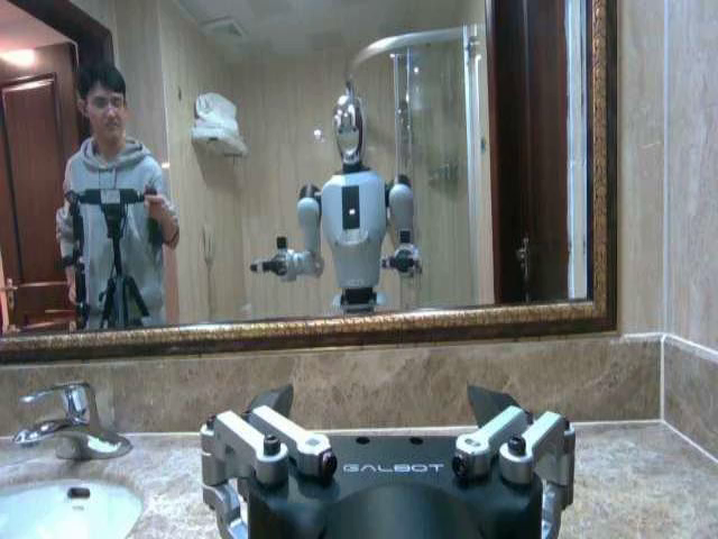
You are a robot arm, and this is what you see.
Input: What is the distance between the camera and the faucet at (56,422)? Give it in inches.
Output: 26.4in.
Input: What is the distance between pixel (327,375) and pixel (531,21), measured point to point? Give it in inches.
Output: 48.3in.
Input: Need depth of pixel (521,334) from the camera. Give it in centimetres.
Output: 70.1cm.
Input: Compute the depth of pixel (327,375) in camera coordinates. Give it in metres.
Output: 0.749m.
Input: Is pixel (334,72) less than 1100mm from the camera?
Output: No.
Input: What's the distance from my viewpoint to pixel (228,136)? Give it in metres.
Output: 2.107m.
